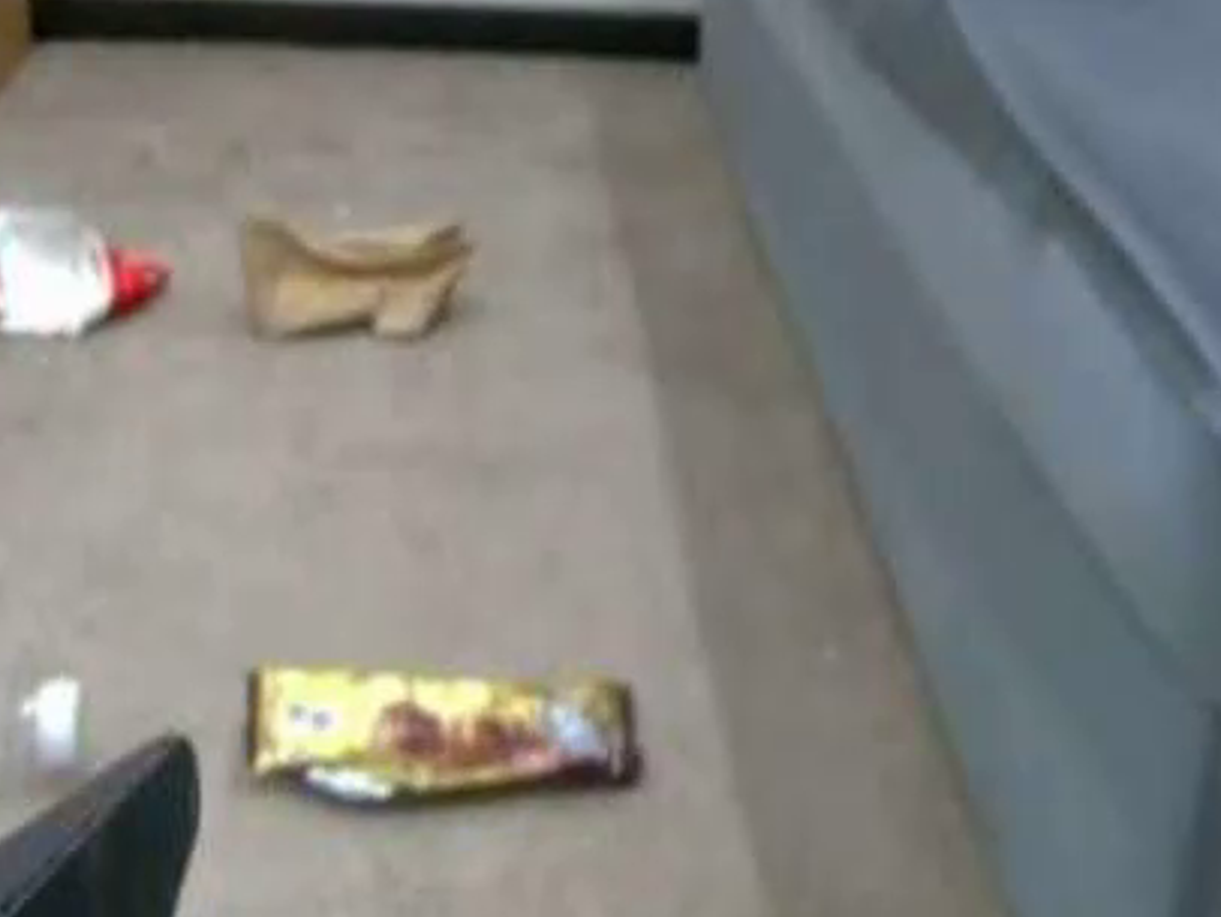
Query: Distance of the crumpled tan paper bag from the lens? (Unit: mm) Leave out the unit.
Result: 1195
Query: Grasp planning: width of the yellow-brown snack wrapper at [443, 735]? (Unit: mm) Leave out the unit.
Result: 64
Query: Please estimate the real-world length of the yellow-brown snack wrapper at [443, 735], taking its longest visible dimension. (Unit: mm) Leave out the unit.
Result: 200
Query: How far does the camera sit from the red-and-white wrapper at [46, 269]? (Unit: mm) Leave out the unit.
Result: 1165
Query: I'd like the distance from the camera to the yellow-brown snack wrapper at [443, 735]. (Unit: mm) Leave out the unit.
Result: 775
